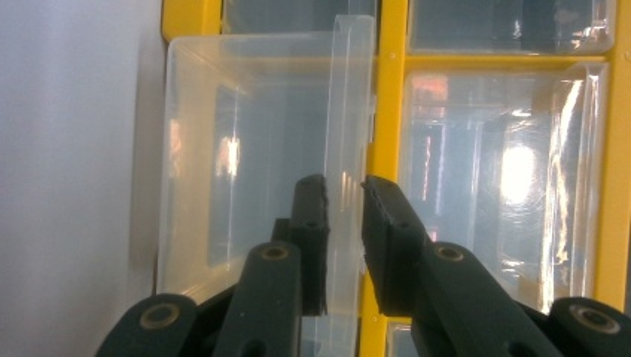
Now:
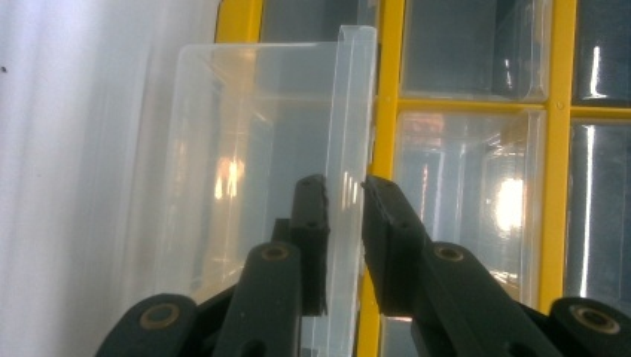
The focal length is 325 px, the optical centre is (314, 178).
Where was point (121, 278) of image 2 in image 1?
[30, 310]
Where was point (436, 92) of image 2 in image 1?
[456, 45]
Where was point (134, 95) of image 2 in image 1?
[26, 53]
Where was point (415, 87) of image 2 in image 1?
[428, 39]
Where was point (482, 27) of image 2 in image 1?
out of view
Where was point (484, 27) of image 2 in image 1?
out of view
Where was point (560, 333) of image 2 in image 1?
on the gripper
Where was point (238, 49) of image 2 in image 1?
moved
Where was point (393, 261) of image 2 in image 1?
on the gripper
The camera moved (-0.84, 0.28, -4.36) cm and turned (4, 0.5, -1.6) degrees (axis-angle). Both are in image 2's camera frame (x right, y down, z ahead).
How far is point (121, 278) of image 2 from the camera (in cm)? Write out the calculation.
In image 1: (30, 310)
Lens distortion: small
Corrected for the turn = (30, 310) rotated by (-4, -0.5, 1.6) degrees = (12, 330)
Shift in x = 12 - 121 = -109 px
Pixels from centre = 12 - 314 = -302 px
Depth = (focal length * move right - pixels from centre * move ahead) / shift = (325 * (-0.84) - (-302) * (-4.36)) / (-109) = (-273 - 1316.72) / (-109) = -1589.72 / (-109) = 14.6 cm
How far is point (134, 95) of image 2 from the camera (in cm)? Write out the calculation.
In image 1: (26, 53)
Lens distortion: small
Corrected for the turn = (26, 53) rotated by (-4, -0.5, 1.6) degrees = (31, 70)
Shift in x = 31 - 134 = -103 px
Pixels from centre = 31 - 314 = -283 px
Depth = (focal length * move right - pixels from centre * move ahead) / shift = (325 * (-0.84) - (-283) * (-4.36)) / (-103) = (-273 - 1233.88) / (-103) = -1506.88 / (-103) = 14.6 cm
